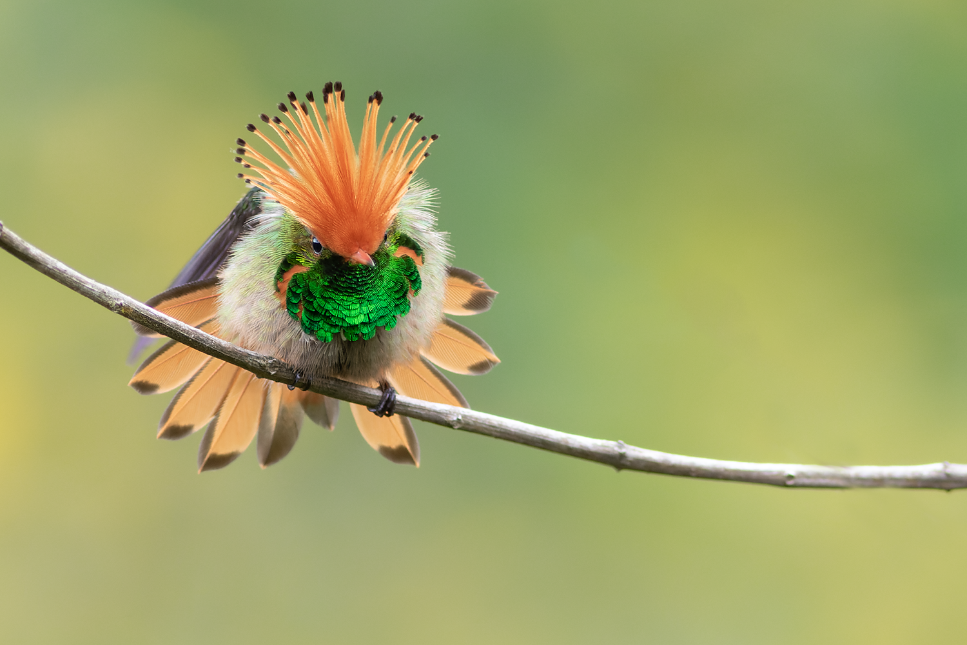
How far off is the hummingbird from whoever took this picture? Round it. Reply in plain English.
Maybe 7 in.
